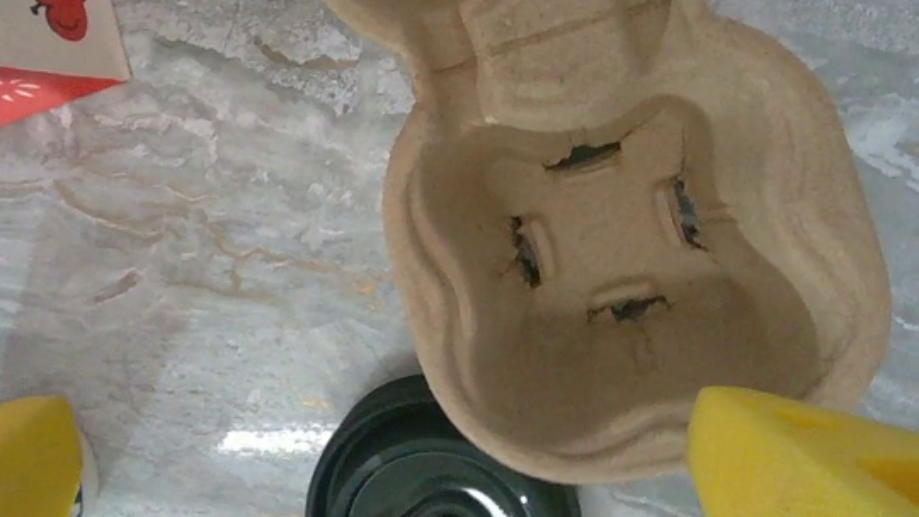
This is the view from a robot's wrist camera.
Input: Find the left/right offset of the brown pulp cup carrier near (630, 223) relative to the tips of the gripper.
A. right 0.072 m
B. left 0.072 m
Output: A
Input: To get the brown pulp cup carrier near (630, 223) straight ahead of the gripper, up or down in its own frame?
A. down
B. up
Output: A
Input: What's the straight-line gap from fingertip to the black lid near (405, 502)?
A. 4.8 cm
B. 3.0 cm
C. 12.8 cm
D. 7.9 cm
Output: C
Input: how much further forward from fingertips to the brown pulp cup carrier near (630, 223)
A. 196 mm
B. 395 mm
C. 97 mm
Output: C
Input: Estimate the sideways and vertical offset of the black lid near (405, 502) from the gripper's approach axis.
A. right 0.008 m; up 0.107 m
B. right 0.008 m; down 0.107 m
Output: B
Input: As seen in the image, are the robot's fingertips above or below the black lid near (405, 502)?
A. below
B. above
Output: B
